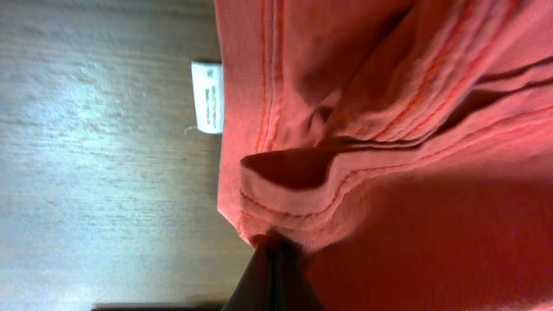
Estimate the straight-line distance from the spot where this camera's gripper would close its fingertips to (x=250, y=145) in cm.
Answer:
6.0

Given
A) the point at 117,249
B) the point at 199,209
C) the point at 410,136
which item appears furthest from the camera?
the point at 117,249

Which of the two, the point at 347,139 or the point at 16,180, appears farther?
the point at 16,180

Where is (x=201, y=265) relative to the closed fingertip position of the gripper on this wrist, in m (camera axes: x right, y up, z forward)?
(-0.064, -0.060, 0.145)

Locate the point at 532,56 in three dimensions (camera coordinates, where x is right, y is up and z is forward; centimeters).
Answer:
(10.2, 4.0, 11.2)

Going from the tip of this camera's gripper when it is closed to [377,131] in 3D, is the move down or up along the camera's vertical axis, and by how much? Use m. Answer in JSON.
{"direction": "up", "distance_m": 0.044}

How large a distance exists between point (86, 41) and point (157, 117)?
0.130 feet

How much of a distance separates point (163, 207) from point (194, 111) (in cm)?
8.2

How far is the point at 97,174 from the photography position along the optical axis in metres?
0.155

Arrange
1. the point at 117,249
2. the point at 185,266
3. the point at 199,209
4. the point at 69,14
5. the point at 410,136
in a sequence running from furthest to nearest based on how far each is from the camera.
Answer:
1. the point at 185,266
2. the point at 117,249
3. the point at 199,209
4. the point at 410,136
5. the point at 69,14

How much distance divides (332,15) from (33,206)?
0.666 feet

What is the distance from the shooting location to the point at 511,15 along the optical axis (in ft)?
0.318

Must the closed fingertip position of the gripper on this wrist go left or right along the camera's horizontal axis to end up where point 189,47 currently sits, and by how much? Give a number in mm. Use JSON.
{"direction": "left", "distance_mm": 33}

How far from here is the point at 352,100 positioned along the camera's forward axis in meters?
0.118

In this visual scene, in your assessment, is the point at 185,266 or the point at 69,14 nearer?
the point at 69,14

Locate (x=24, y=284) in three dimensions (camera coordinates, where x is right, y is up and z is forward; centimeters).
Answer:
(-22.7, -11.5, 24.9)

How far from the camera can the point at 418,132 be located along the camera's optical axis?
12.5 cm

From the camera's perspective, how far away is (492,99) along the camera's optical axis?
0.405ft

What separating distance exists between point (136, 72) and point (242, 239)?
14.2cm

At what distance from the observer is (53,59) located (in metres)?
0.109

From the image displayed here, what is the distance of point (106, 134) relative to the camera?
0.446 ft

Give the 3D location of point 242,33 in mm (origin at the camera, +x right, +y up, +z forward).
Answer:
(-13, 46, 103)

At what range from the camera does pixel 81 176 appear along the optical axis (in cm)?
15.6

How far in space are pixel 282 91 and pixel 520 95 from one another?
10.4cm

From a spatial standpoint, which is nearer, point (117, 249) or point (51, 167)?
point (51, 167)

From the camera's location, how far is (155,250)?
0.219 metres

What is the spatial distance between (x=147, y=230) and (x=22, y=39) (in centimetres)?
13.4
